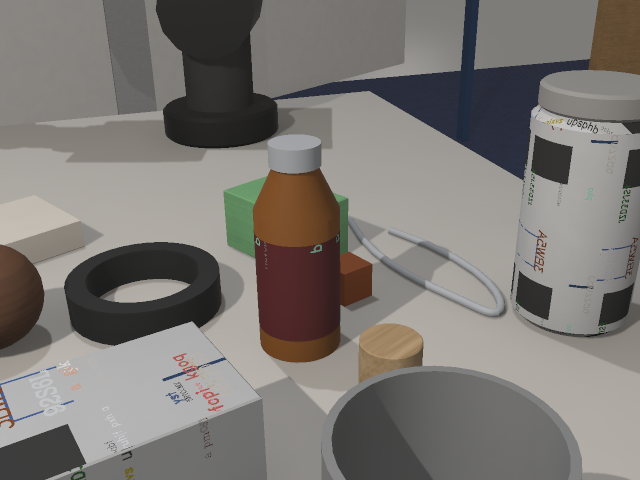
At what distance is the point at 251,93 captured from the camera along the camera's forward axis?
2.759 ft

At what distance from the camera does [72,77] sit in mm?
3628

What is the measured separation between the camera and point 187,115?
80.8 cm

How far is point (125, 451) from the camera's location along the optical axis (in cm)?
26.1

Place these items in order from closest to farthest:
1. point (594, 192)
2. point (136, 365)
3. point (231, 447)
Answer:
point (231, 447), point (136, 365), point (594, 192)

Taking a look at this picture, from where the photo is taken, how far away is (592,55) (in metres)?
2.789

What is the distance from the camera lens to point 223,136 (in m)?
0.801

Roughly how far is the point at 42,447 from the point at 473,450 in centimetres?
15.6

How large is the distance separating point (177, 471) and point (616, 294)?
0.287m

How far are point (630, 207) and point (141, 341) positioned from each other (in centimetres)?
27.9

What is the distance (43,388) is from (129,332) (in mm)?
146

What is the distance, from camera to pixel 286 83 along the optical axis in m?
4.773

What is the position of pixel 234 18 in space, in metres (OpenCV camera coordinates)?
(-0.091, -0.236, 0.757)

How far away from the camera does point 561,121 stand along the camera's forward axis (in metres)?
0.400

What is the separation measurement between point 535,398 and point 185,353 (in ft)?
0.526

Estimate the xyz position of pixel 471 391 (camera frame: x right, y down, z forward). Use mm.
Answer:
(49, 49, 232)

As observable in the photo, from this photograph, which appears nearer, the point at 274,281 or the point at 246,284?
the point at 274,281

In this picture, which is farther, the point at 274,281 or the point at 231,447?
the point at 274,281

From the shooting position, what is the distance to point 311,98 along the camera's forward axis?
101.4cm

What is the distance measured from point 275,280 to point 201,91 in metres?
0.460

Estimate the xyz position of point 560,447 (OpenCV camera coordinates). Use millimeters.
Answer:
(69, 60, 205)

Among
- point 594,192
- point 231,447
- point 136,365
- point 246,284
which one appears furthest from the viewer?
point 246,284

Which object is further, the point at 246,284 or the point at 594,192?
the point at 246,284
